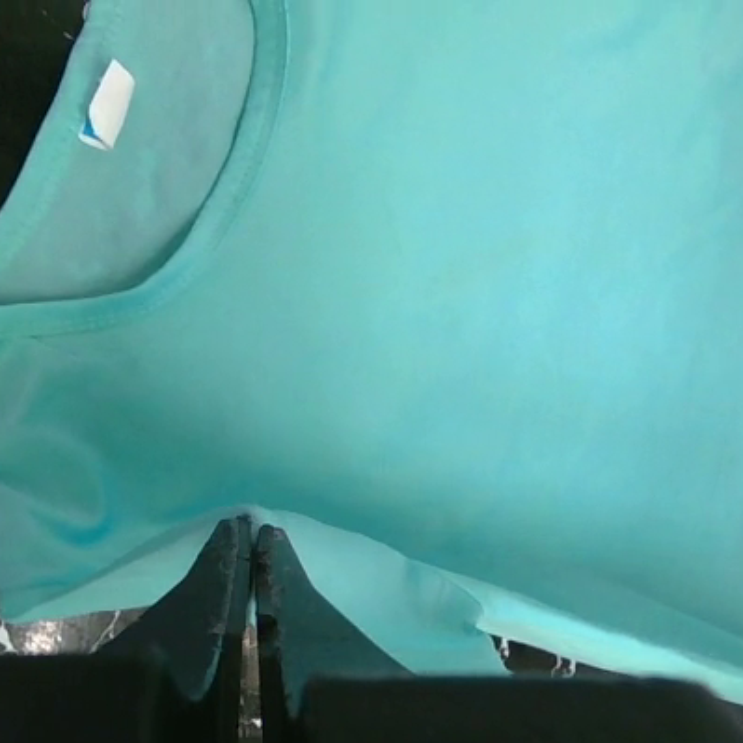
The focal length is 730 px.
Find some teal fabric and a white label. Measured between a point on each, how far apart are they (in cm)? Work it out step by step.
Teal fabric: pixel (496, 321), depth ≈ 36.6 cm
White label: pixel (110, 101), depth ≈ 26.7 cm
Difference across the image ≈ 18.5 cm
Depth difference = 36.6 - 26.7 = 9.9 cm
Total distance = √(difference across the image² + depth difference²) = √(18.5² + 9.9²) = 21.0 cm
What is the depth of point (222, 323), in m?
0.305
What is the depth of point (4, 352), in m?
0.275
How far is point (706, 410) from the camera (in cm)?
44.8
